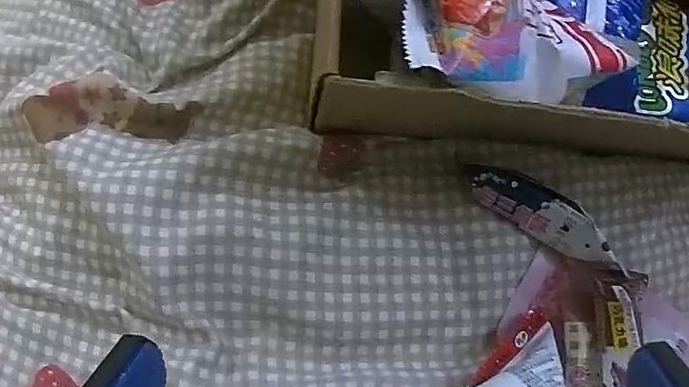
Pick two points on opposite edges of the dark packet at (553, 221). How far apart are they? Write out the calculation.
True size ≈ 7.9 cm
Edge pixels: (460, 164), (617, 260)
Size in pixels = √((617 - 460)² + (260 - 164)²) = 184 px
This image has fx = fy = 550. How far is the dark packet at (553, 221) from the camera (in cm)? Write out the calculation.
Depth = focal length · true size / size in pixels = 550 · 7.9 / 184 = 23.6 cm
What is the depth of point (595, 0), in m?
0.24
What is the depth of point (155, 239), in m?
0.19
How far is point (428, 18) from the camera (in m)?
0.18
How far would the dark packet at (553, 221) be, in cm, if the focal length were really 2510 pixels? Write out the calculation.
Depth = focal length · true size / size in pixels = 2510 · 7.9 / 184 = 107.8 cm
